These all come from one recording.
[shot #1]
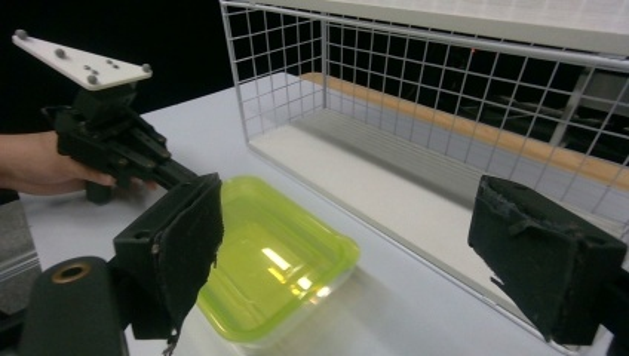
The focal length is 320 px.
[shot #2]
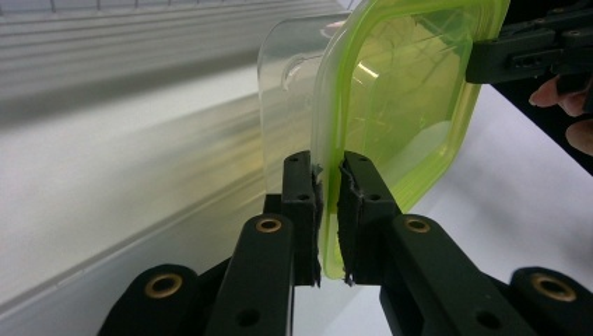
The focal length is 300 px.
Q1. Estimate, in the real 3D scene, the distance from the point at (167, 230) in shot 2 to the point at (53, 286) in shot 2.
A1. 1.9 inches

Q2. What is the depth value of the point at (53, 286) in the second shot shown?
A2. 4.8 inches

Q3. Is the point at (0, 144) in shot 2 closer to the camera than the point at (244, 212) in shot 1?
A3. yes

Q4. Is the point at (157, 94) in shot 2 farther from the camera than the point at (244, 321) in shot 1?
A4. no

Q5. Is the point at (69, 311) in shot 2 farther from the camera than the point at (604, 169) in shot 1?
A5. no

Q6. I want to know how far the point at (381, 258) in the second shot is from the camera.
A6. 3.1 inches

